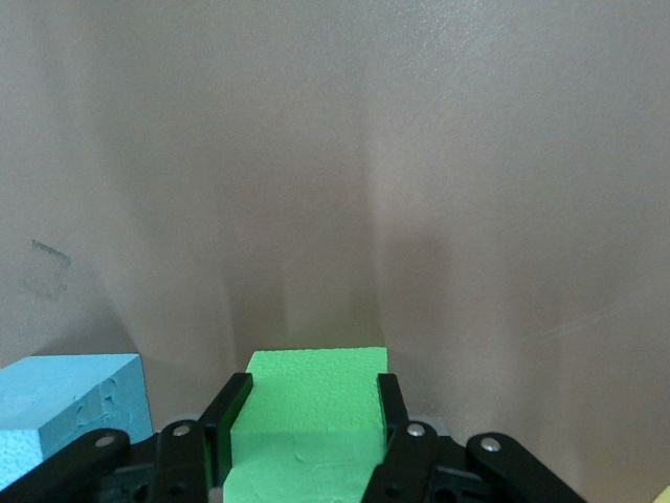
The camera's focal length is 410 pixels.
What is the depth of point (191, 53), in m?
0.17
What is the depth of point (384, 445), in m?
0.13
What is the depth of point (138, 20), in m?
0.16
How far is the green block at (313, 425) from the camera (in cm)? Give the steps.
Physical size ≈ 4.7 cm
Endpoints: (233, 425), (382, 425)
Apparent size = 382 − 233 = 149 px
Distance from the camera = focal length × physical size / apparent size = 410 × 4.7 / 149 = 12.9 cm
